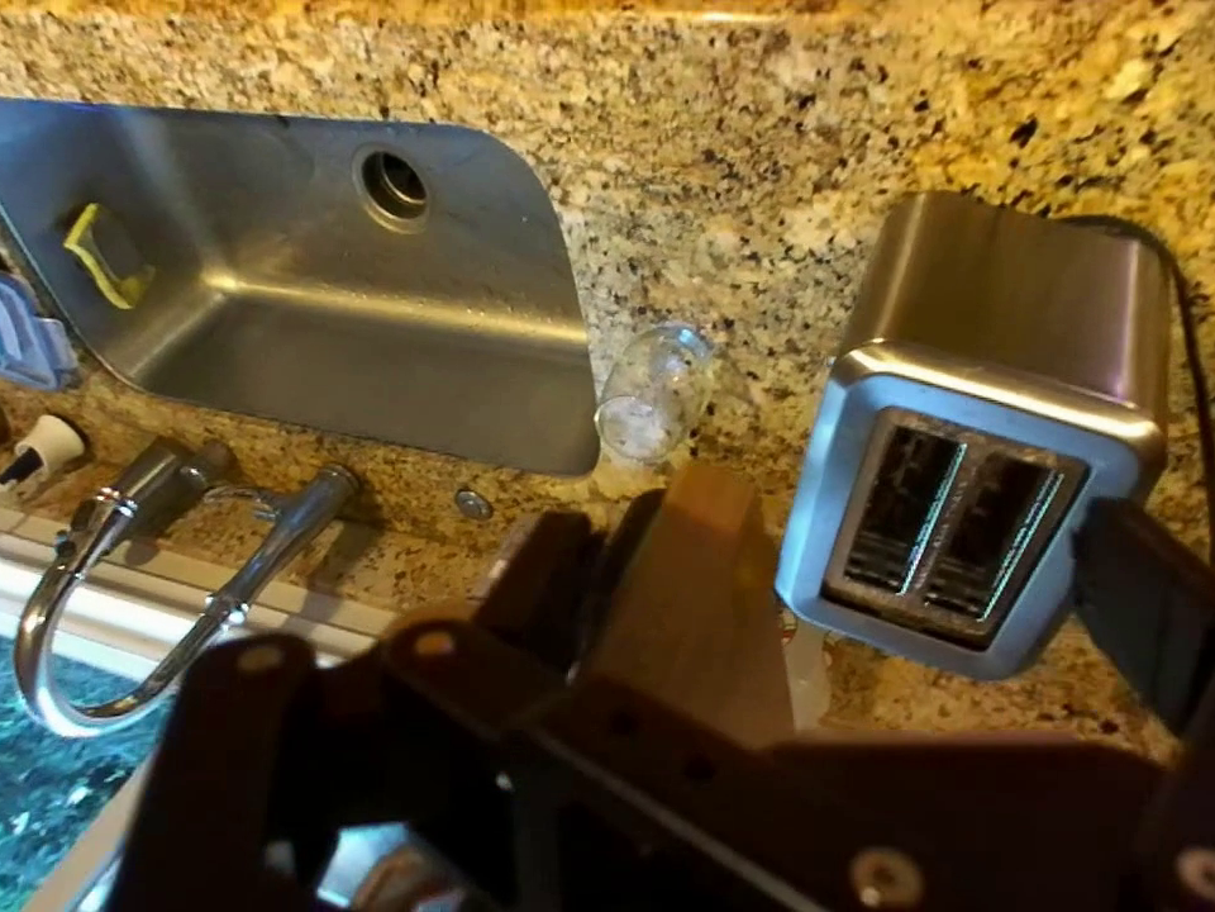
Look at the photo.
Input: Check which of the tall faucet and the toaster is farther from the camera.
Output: the tall faucet
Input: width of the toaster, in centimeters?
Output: 18.4 cm
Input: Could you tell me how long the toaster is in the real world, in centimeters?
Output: 31.3 cm
